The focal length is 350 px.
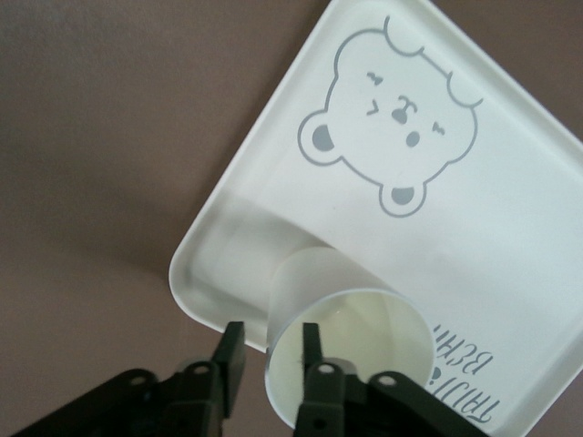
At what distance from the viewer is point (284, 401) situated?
151mm

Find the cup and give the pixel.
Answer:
(352, 355)

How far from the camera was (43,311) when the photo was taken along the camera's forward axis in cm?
21.1

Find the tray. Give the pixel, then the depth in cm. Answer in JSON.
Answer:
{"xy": [511, 237], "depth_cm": 24.2}

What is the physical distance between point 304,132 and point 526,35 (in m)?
0.147

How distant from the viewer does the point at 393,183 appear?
218 millimetres

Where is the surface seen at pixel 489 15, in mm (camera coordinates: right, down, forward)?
(114, -121, 204)

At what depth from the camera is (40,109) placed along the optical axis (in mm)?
183

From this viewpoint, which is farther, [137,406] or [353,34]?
[353,34]

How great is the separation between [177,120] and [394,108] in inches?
4.91

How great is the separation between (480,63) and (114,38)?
203mm

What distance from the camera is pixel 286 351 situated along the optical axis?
16.5 cm

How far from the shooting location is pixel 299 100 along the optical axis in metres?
0.197

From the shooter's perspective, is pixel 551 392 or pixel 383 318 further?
pixel 551 392

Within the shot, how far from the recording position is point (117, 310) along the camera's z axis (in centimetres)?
21.7

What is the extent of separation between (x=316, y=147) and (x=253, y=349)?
5.45 inches

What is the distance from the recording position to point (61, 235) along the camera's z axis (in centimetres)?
20.1

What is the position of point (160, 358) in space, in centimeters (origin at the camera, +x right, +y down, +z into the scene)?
(-8.7, 8.9, 23.0)

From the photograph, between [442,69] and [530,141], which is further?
[530,141]
